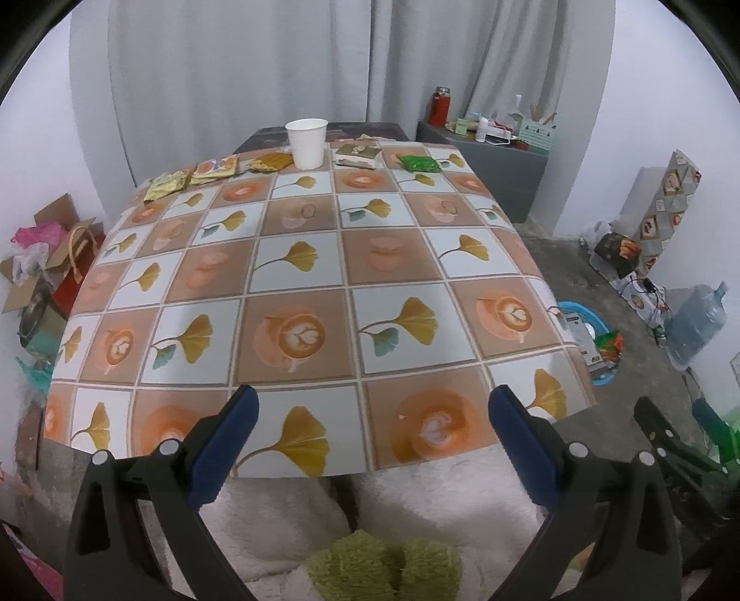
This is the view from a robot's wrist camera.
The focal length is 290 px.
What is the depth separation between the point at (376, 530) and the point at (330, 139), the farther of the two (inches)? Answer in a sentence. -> In this image, the point at (330, 139) is behind the point at (376, 530) by roughly 21.2 in.
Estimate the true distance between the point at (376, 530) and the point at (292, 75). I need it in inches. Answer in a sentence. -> Measured in 3D, the distance from the point at (376, 530) to the point at (292, 75) is 51.1 in.
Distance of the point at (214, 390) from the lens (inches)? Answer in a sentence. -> From the lens, the point at (214, 390) is about 7.6 in away.
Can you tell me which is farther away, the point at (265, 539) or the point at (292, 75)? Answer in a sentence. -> Measured from the camera, the farther of the point at (265, 539) and the point at (292, 75) is the point at (292, 75).
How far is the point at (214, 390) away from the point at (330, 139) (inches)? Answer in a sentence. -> The vector from the point at (214, 390) to the point at (330, 139) has a length of 30.8 in.
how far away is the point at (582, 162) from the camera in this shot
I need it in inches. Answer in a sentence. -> The camera depth at the point at (582, 162) is 35.0 in.
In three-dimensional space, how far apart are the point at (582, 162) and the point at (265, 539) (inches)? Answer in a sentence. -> A straight line from the point at (582, 162) to the point at (265, 539) would be 60.7 in long.
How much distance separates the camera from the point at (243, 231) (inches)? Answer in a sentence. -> The distance between the camera and the point at (243, 231) comes out to 12.8 in.
